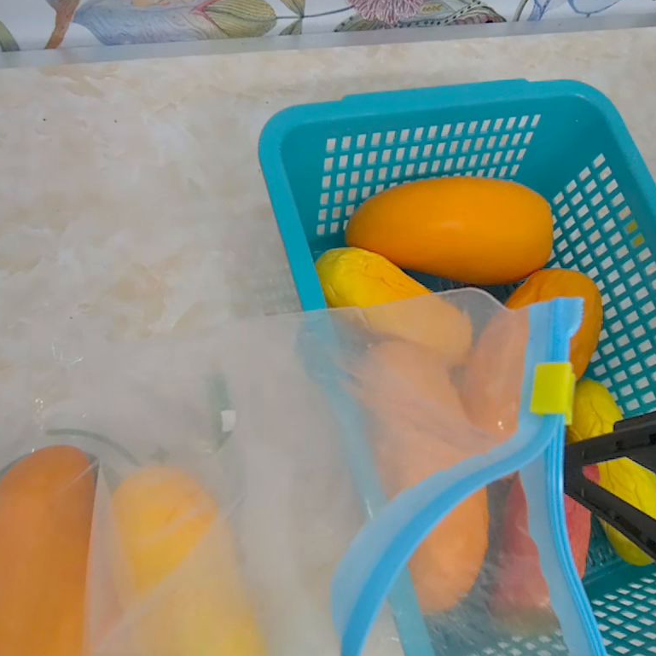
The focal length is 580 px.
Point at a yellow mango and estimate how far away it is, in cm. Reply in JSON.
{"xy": [362, 281], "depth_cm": 36.6}
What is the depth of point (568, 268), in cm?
44.9
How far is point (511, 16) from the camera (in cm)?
59.6
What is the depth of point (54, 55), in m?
0.451
